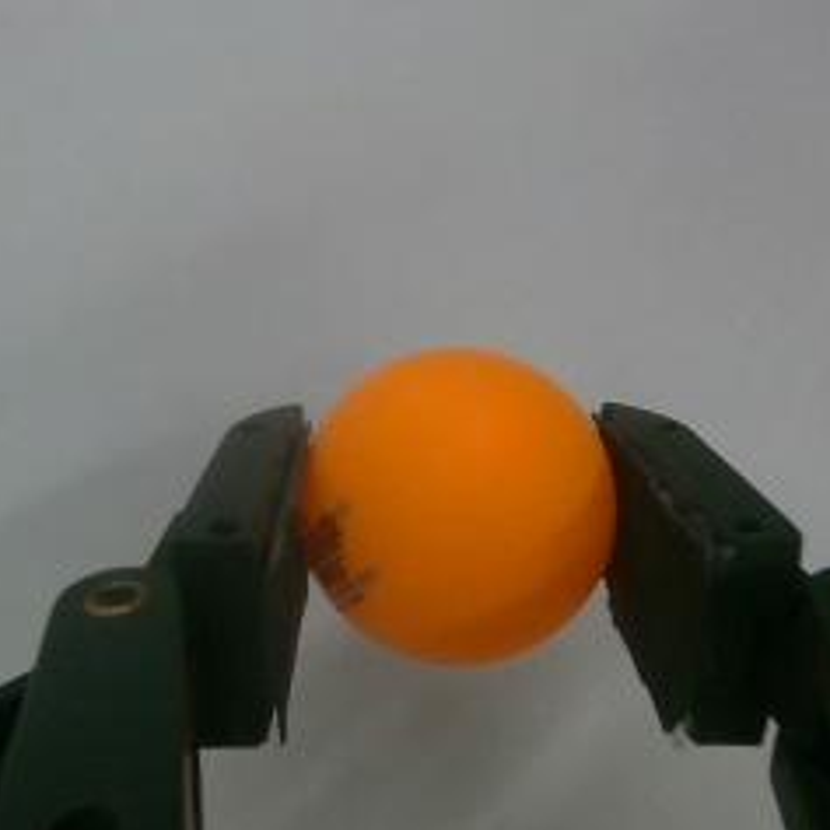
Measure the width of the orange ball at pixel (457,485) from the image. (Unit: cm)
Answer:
3.3 cm
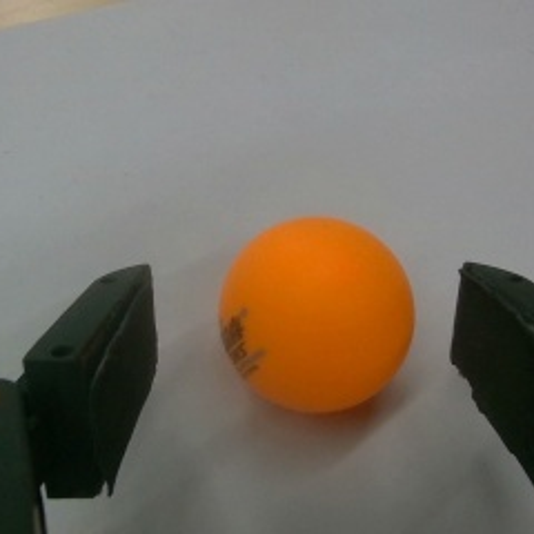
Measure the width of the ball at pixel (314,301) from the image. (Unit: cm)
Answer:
3.7 cm
